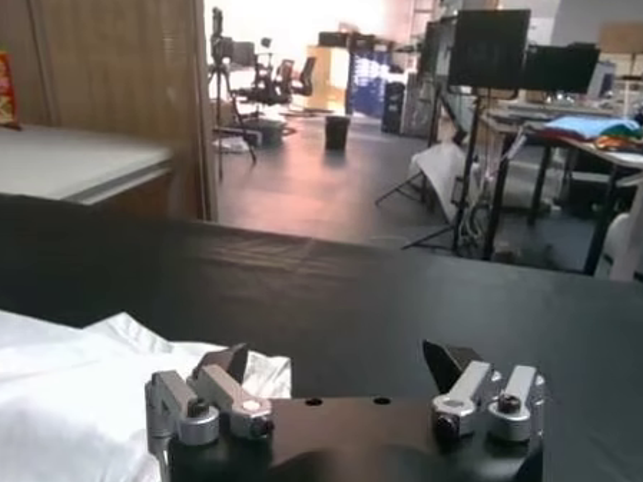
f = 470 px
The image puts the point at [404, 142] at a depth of 5.75 meters.
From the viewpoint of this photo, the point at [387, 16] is 5.86 meters away.
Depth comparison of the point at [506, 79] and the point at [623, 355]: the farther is the point at [506, 79].
